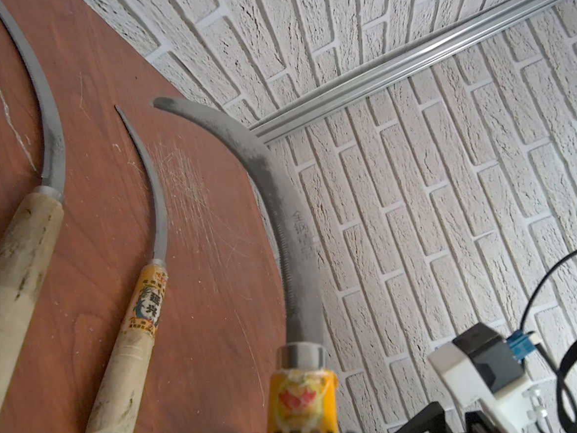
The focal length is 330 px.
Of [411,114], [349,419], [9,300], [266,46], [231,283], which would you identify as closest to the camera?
[9,300]

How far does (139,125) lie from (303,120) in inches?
16.05

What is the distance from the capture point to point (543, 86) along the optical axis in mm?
622

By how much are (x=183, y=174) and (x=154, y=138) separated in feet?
0.164

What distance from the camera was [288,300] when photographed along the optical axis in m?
0.085

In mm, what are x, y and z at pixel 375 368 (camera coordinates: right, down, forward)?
(170, 281, 618)

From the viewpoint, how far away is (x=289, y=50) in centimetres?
58.1

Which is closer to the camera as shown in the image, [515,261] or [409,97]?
[515,261]

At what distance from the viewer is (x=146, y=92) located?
1.351 feet

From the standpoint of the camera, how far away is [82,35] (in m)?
0.335

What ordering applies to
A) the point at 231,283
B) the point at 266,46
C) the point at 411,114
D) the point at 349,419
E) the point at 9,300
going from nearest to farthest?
the point at 9,300
the point at 231,283
the point at 266,46
the point at 349,419
the point at 411,114

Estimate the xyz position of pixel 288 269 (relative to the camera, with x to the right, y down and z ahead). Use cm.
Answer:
(0.0, 1.4, 8.7)

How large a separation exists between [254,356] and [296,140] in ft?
1.505

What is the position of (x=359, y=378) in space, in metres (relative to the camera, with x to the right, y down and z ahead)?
(0.140, 0.302, 0.622)

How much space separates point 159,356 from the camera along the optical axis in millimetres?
256

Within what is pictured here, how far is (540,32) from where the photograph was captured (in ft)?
2.100

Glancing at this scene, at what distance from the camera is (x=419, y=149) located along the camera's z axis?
0.662 metres

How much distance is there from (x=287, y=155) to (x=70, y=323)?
580 millimetres

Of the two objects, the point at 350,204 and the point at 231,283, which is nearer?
the point at 231,283

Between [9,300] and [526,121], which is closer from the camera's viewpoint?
[9,300]

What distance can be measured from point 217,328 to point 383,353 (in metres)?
0.399

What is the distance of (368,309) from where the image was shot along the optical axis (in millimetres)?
639

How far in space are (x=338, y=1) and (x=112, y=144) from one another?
393 millimetres
